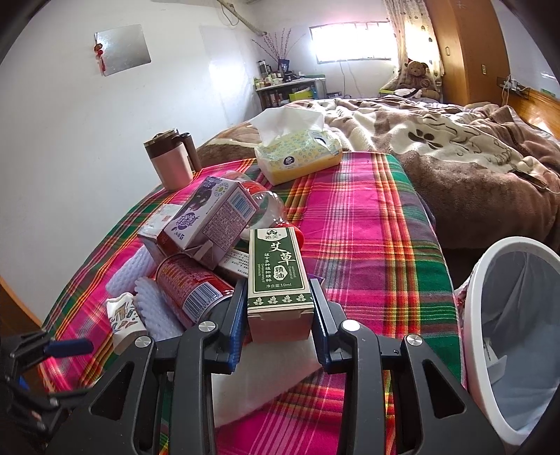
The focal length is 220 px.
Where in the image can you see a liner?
[518, 336]

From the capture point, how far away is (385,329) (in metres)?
0.129

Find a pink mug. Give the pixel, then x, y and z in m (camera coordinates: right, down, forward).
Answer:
[172,165], at (-0.218, -0.144, 0.407)

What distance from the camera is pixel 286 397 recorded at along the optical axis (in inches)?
4.28

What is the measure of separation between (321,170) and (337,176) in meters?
0.035

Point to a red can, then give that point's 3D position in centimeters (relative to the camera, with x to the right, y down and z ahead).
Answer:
(189, 284), at (-6.1, 3.7, 14.5)

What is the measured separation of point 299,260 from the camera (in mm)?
115

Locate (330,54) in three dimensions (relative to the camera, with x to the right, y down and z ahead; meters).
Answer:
(0.642, -2.019, 1.768)

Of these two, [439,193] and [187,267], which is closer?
[187,267]

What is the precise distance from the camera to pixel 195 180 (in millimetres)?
460

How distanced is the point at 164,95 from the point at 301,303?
1614 mm

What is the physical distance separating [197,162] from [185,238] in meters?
0.324

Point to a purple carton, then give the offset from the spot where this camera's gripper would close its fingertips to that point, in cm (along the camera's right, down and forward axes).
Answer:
(210, 217), offset (-4.8, -4.8, 2.6)

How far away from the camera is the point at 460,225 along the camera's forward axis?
0.342 metres

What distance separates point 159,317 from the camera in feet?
0.491

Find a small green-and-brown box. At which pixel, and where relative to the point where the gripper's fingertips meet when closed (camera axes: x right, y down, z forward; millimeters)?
(278, 277), offset (1, -14, -23)

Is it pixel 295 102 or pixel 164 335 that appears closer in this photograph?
pixel 164 335

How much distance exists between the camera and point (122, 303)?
16.2 cm

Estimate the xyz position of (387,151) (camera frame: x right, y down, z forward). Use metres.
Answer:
(0.287, -0.205, 0.465)

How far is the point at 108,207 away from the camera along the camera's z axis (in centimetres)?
95.0

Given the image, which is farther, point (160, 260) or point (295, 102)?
point (295, 102)

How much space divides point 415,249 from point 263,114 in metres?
0.303

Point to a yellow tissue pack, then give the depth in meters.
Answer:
[298, 158], 0.308 meters
